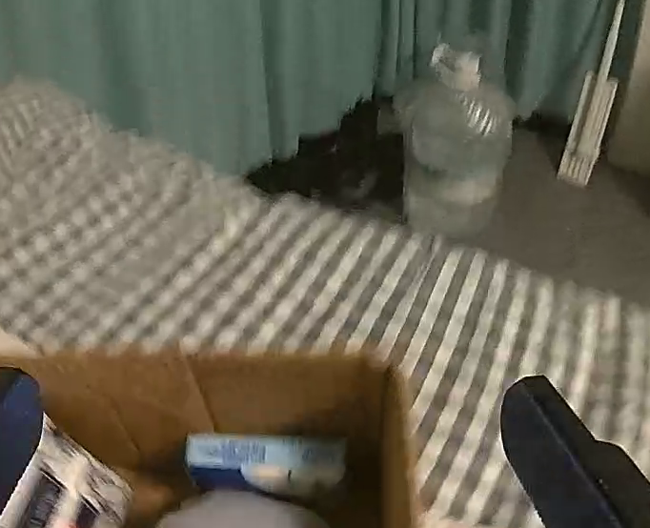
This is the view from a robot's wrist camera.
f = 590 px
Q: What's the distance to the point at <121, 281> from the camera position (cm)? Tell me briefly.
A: From where the picture was taken, the point at <121, 281> is about 39.7 cm away.
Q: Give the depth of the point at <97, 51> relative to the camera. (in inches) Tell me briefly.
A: The distance between the lens and the point at <97, 51> is 36.7 in.
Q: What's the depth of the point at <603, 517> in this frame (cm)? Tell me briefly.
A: Along the camera's viewing axis, the point at <603, 517> is 7.3 cm out.
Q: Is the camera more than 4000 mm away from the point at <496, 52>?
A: no
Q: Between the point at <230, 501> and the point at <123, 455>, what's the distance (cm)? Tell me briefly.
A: A string stretched from the point at <230, 501> to the point at <123, 455> would measure 7.3 cm.
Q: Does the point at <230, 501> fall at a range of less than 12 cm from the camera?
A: no
